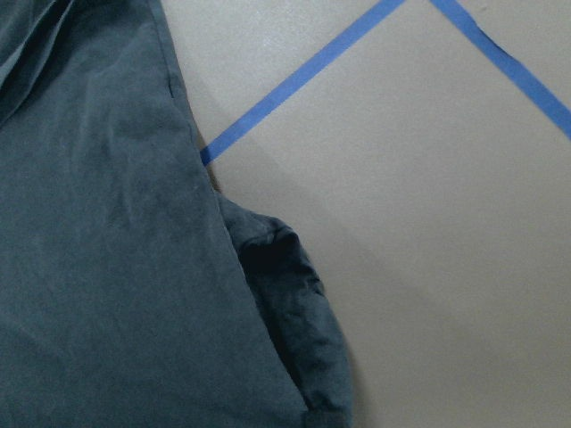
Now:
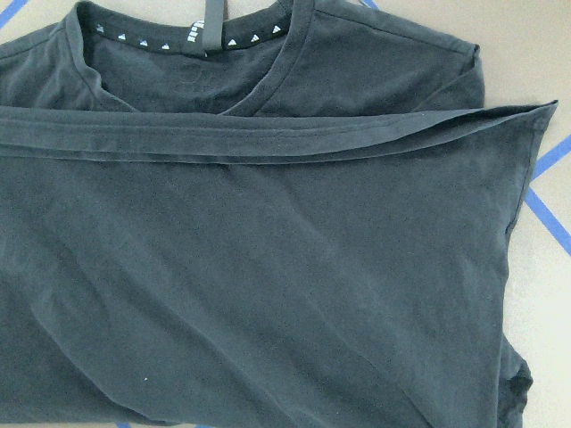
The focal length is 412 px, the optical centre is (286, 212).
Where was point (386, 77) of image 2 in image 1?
out of view
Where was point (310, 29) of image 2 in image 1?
out of view
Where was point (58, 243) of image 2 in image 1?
out of view
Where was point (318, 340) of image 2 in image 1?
out of view
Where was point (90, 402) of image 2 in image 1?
out of view
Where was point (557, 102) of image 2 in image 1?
out of view
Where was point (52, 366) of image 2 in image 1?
out of view
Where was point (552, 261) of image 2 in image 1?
out of view
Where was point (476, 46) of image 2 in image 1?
out of view
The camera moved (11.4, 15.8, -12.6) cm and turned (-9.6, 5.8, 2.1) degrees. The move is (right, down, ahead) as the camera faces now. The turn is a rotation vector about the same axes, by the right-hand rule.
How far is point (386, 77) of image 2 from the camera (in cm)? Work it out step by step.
Same point in image 1: out of view, so can't triangulate
Depth ~ 33.0 cm
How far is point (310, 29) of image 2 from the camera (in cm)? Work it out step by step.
Same point in image 1: out of view, so can't triangulate
Depth ~ 33.5 cm
